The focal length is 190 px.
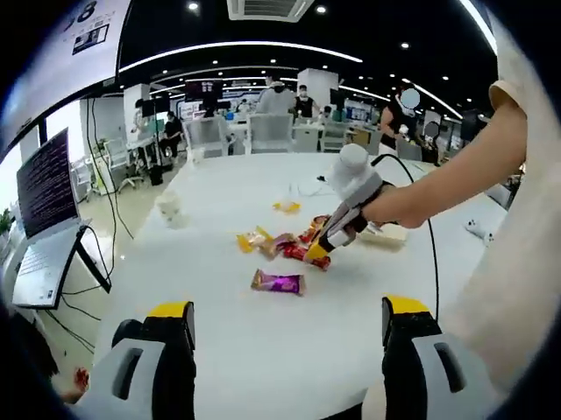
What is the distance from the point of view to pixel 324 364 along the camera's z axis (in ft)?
0.633

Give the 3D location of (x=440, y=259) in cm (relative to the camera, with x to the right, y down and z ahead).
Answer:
(41.7, 11.9, 35.6)

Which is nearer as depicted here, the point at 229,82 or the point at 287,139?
the point at 287,139

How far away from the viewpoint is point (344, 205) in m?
0.293

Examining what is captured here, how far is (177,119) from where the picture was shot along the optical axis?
3306 millimetres

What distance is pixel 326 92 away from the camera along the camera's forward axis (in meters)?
4.837

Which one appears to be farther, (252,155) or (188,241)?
(252,155)

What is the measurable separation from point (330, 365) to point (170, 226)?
1.611ft

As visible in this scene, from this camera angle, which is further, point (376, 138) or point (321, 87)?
point (321, 87)

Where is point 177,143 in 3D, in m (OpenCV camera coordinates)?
(-2.401, -1.600, 3.444)

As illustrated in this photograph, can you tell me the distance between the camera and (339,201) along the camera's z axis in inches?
23.59

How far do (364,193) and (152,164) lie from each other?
4.128m

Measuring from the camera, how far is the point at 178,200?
0.441m

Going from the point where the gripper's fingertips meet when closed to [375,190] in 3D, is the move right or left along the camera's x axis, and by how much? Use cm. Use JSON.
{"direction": "right", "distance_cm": 13.1}

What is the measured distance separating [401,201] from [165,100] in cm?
408.6

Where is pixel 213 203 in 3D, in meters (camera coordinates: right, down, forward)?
(-0.228, -0.038, 0.564)

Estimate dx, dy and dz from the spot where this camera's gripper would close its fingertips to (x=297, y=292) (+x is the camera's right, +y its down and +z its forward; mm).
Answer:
(25, 84, 178)

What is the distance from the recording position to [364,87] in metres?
4.604

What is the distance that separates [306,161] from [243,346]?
93.9cm

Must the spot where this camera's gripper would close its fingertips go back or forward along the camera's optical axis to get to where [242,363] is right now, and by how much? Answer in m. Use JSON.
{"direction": "forward", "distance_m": 0.067}

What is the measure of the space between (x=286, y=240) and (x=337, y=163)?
21.8 centimetres

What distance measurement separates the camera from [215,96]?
2268 millimetres

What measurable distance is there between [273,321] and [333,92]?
4.252 m

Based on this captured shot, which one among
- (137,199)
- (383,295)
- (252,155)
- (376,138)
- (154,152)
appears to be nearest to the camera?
(383,295)

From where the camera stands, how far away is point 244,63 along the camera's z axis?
4.098m

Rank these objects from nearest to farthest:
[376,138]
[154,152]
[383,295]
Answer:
[383,295], [154,152], [376,138]

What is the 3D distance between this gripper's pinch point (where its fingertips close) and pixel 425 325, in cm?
9.7
